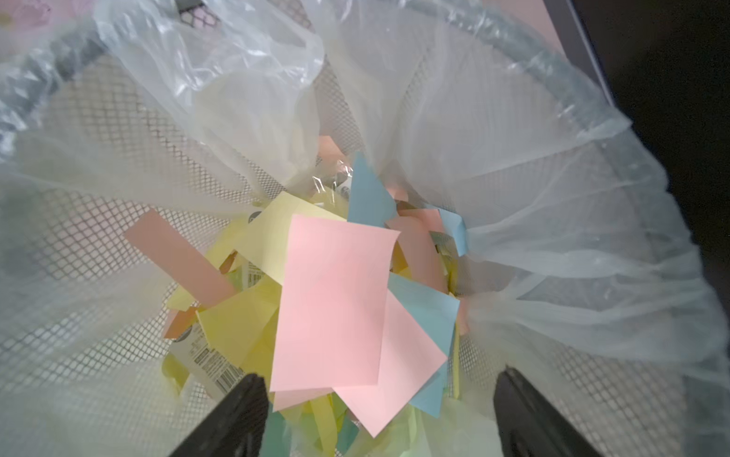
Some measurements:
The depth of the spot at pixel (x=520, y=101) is 4.1 in.
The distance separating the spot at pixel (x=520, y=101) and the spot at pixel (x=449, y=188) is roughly 3.4 in.
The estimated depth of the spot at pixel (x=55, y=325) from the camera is 5.0 in.
